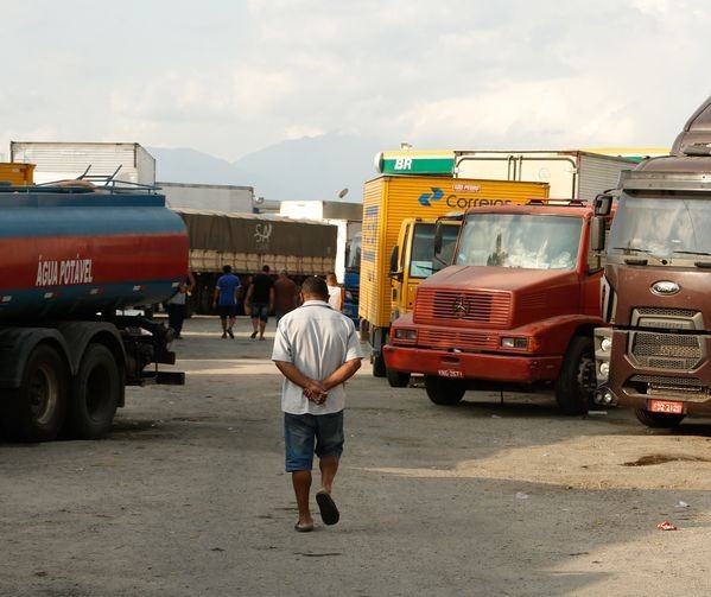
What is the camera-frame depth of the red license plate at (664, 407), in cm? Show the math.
Edge pixels: (649, 405), (683, 408)
True size parallel to the image plane ≈ 39.5 cm
Apparent size = √((683 - 649)² + (408 - 405)²) = 34 px
Focal length ≈ 1540 px
Distance = focal length × true size / apparent size = 1540 × 39.5 / 34 = 1789.1 cm
